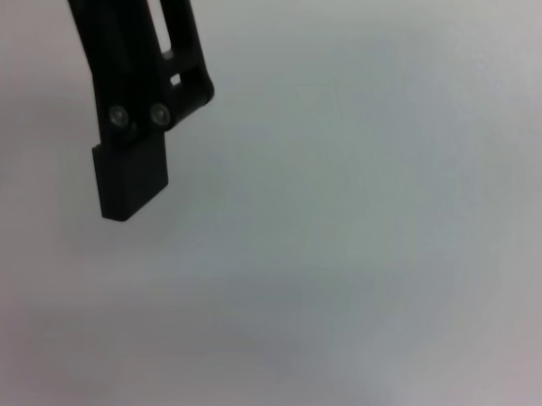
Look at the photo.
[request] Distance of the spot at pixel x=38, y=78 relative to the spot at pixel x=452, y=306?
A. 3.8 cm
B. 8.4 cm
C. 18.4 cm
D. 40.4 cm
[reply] C
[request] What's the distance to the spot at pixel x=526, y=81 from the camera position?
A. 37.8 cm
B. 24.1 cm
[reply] B
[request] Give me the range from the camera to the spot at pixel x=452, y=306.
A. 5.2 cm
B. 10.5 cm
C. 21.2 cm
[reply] C
